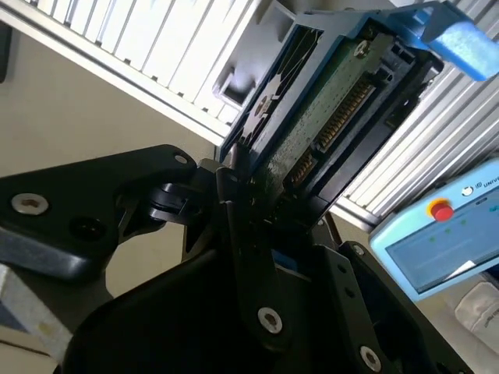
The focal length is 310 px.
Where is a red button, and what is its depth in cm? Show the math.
Location: (442, 212)
Edges: (435, 219), (449, 205)
Span in the image = √((449 − 435)² + (219 − 205)²) = 20 px
Real span ≈ 3.0 cm
Depth = focal length × real span ÷ span in the image = 310 × 3.0 ÷ 20 = 46.5 cm
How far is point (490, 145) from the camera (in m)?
0.478
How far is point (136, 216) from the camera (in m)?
0.101
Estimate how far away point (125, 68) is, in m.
0.421
